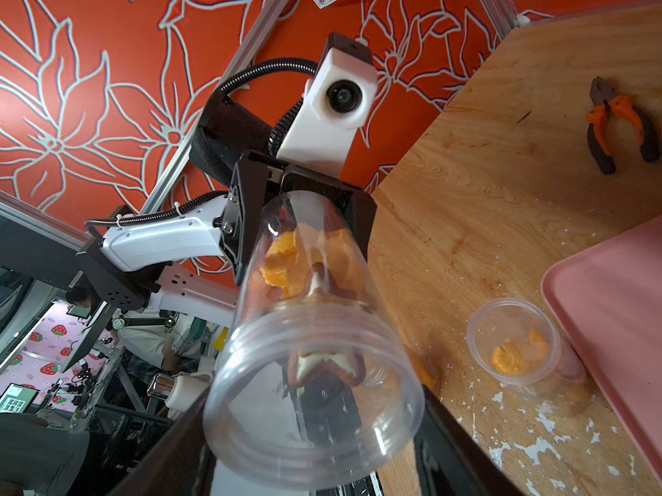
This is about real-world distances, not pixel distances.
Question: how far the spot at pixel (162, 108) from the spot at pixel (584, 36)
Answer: Approximately 80.1 cm

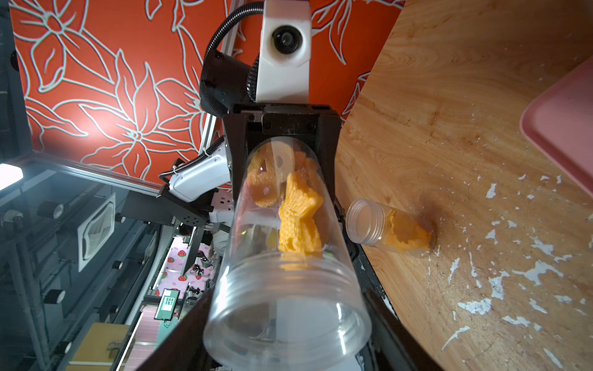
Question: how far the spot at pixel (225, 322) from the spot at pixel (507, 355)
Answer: Approximately 32.6 cm

